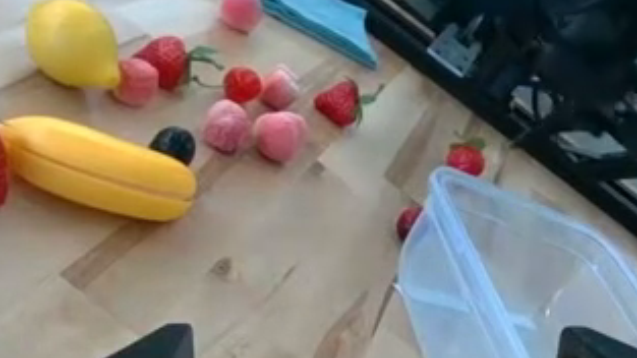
Sharing only one half of the picture, right or left, which half would mostly show the banana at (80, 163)? Left.
With 12 o'clock as straight ahead, which is closer to the direction of the banana for a viewer in front of the camera looking back at it: 3 o'clock or 9 o'clock? 3 o'clock.
